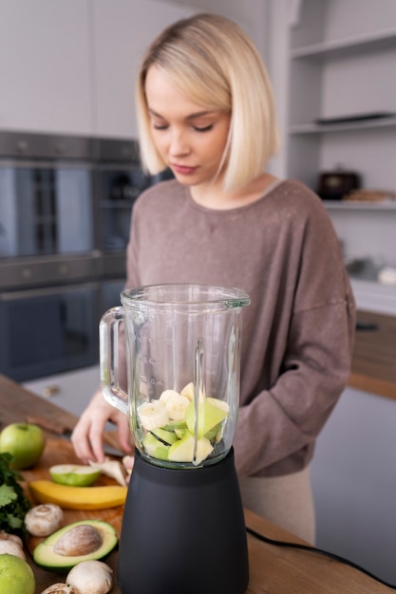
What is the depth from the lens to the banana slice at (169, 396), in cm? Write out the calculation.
Edges: (159, 401), (177, 391)
Actual size across the line of sight ≈ 1.9 cm
Size in the image = √((177 − 159)² + (401 − 391)²) = 21 px
Focal length ≈ 590 px
Distance from the camera = focal length × actual size / size in the image = 590 × 1.9 / 21 = 53.4 cm
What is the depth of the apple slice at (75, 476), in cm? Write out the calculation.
Edges: (49, 473), (99, 476)
Actual size across the line of sight ≈ 6.9 cm
Size in the image = √((99 − 49)² + (476 − 473)²) = 50 px
Distance from the camera = focal length × actual size / size in the image = 590 × 6.9 / 50 = 81.4 cm
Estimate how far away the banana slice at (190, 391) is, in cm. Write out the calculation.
Edges: (184, 386), (203, 399)
Actual size across the line of sight ≈ 2.2 cm
Size in the image = √((203 − 184)² + (399 − 386)²) = 23 px
Distance from the camera = focal length × actual size / size in the image = 590 × 2.2 / 23 = 56.4 cm
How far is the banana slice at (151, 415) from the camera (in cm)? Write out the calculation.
Edges: (139, 420), (167, 411)
Actual size across the line of sight ≈ 2.9 cm
Size in the image = √((167 − 139)² + (420 − 411)²) = 29 px
Distance from the camera = focal length × actual size / size in the image = 590 × 2.9 / 29 = 59.0 cm
